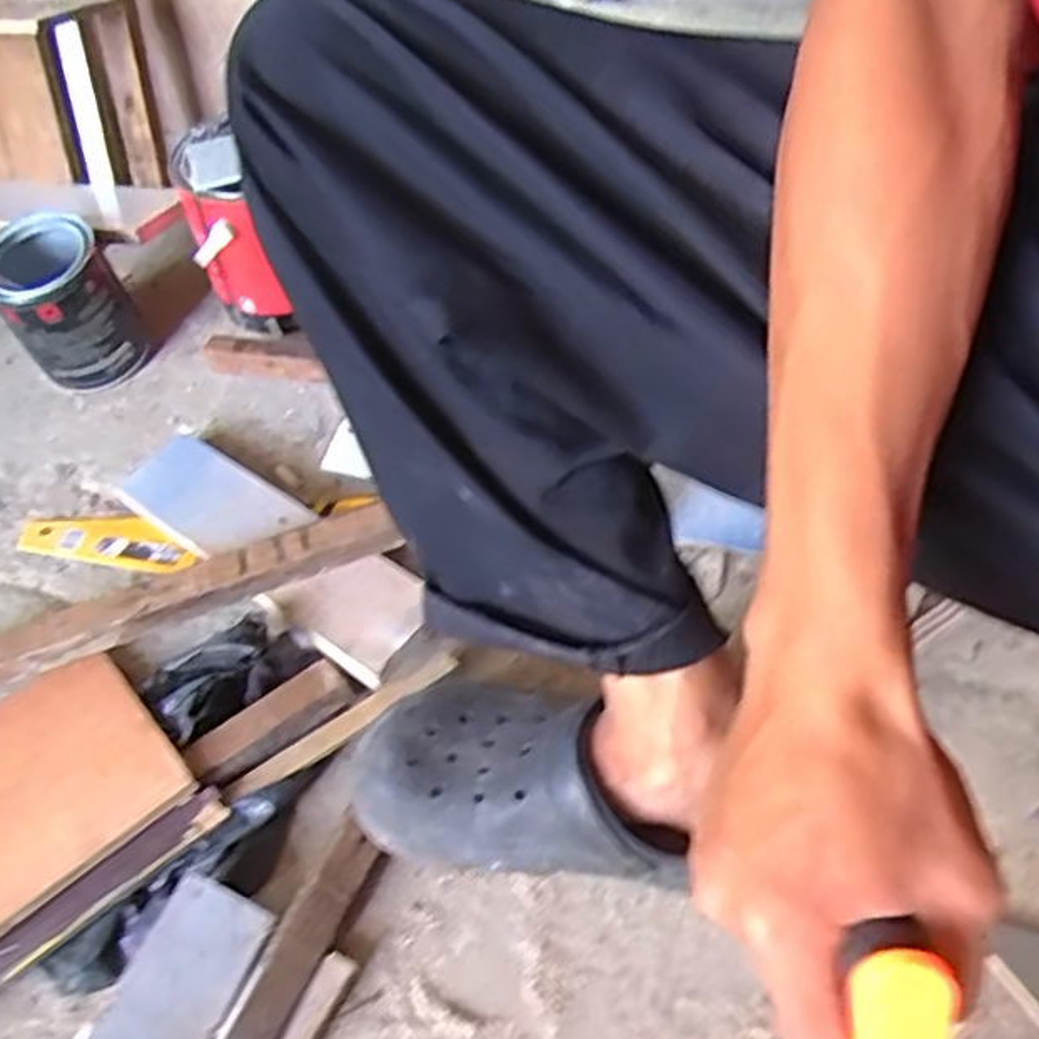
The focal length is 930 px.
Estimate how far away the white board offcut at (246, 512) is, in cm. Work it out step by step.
Opposite edges: (154, 454), (406, 644)
Actual size ≈ 25.0 cm
Apparent size = √((406 - 154)² + (644 - 454)²) = 316 px
Distance from the camera = focal length · actual size / apparent size = 930 · 25.0 / 316 = 73.6 cm
